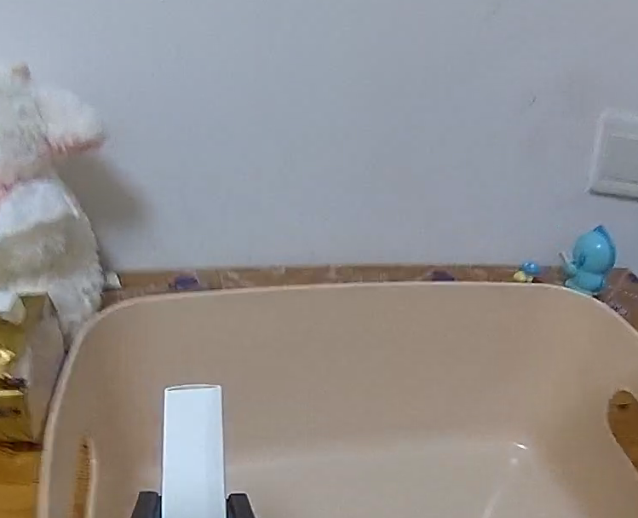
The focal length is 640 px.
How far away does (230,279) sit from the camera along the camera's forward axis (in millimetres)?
599

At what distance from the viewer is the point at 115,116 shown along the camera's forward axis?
53.6cm

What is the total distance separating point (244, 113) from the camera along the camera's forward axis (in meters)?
0.559

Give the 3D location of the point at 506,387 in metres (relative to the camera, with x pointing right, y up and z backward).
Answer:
(0.124, -0.079, -0.398)

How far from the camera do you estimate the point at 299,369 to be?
361 millimetres

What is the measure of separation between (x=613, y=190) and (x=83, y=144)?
0.546 m

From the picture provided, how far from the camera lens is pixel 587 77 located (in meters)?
0.602

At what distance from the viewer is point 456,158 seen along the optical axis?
0.615 meters

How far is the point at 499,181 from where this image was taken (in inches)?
24.94

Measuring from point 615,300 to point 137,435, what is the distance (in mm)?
514

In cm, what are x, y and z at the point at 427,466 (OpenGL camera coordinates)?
(7.2, -12.9, -38.9)

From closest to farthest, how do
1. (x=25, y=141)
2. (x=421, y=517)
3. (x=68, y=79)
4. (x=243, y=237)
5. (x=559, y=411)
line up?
(x=421, y=517)
(x=559, y=411)
(x=25, y=141)
(x=68, y=79)
(x=243, y=237)

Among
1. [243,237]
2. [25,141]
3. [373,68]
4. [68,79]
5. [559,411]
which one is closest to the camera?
[559,411]

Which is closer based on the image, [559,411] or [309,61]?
[559,411]

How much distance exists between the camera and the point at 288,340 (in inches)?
13.89

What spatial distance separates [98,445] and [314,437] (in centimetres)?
14.2

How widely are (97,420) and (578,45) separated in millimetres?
563

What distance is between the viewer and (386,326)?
364 millimetres

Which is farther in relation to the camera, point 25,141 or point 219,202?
point 219,202

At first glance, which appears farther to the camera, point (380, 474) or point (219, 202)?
point (219, 202)

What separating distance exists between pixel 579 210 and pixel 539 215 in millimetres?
52

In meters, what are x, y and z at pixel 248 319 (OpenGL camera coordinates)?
(-0.038, -0.032, -0.341)

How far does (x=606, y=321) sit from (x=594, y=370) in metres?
0.031
